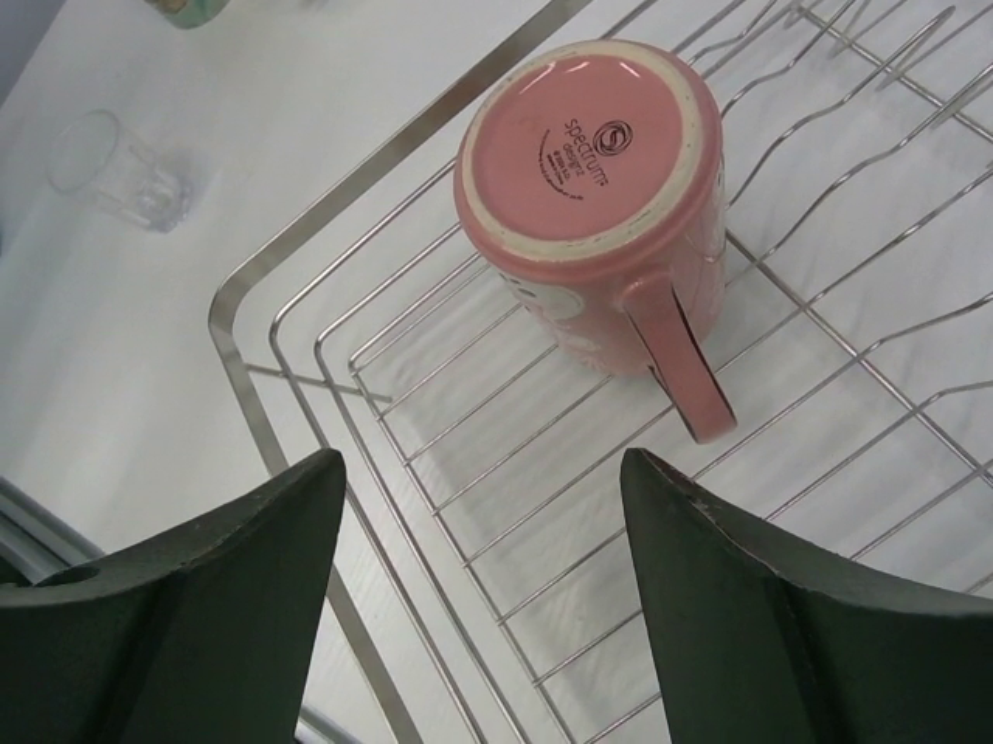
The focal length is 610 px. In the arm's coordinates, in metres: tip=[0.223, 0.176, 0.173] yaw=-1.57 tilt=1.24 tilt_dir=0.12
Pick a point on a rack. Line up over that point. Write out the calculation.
Rack: pixel (846, 349)
Spot straight below the gripper: (596, 528)
Gap right in the image ≈ 0.121 m
Gap up in the image ≈ 0.076 m
Image right, in the arm's axes = (cos(yaw), sin(yaw)) = (cos(-1.57), sin(-1.57)) = (0.001, -1.000)
Image up, in the arm's axes = (-sin(yaw), cos(yaw)) = (1.000, 0.001)
Move = gap right * image right + gap up * image up = 0.121 * (0.001, -1.000) + 0.076 * (1.000, 0.001) = (0.076, -0.121) m
New position = tip + move = (0.223, 0.176) + (0.076, -0.121) = (0.299, 0.055) m
Length of the move = sqrt(0.076^2 + (-0.121)^2) = 0.143 m
Lined up before moving (within 0.02 m)? 0.143 >= 0.02, so no
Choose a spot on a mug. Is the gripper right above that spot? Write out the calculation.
Mug: pixel (591, 166)
Spot straight below the gripper: (596, 528)
Gap right in the image ≈ 0.029 m
Gap up in the image ≈ 0.093 m
Image right, in the arm's axes = (cos(yaw), sin(yaw)) = (cos(-1.57), sin(-1.57)) = (0.001, -1.000)
Image up, in the arm's axes = (-sin(yaw), cos(yaw)) = (1.000, 0.001)
Move = gap right * image right + gap up * image up = 0.029 * (0.001, -1.000) + 0.093 * (1.000, 0.001) = (0.093, -0.029) m
New position = tip + move = (0.223, 0.176) + (0.093, -0.029) = (0.316, 0.147) m
Length of the move = sqrt(0.093^2 + (-0.029)^2) = 0.097 m
Lined up (within 0.02 m)? 0.097 >= 0.02, so no
